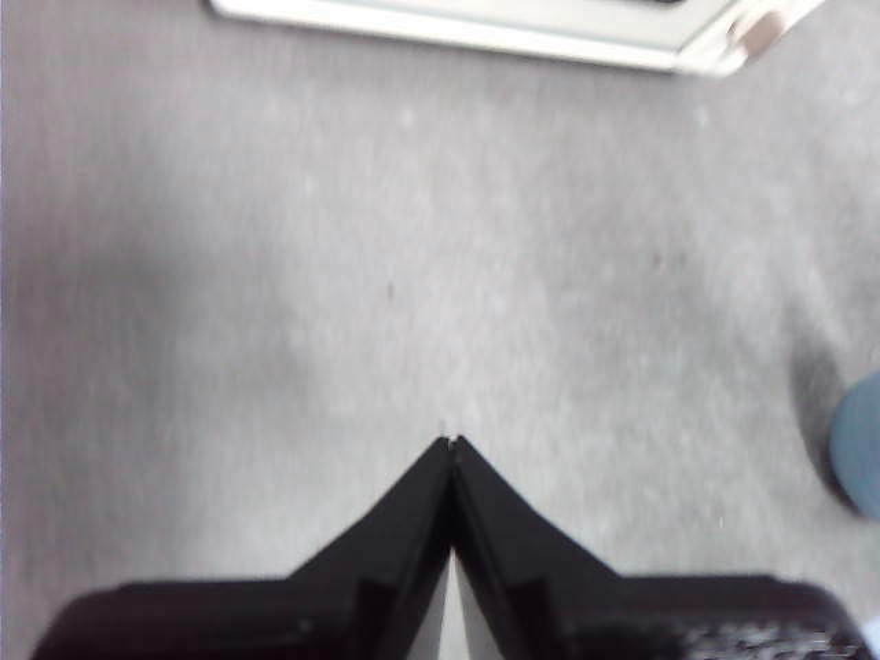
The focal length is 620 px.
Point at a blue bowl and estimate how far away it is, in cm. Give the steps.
Position in the image: (854, 443)
Edges: (854, 387), (854, 503)
Size in pixels = 503 - 387 = 116 px
Real size ~ 7.4 cm
Depth = focal length * real size / size in pixels = 620 * 7.4 / 116 = 39.6 cm
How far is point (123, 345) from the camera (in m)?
0.260
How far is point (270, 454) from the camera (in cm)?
27.2
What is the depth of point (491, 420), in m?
0.325
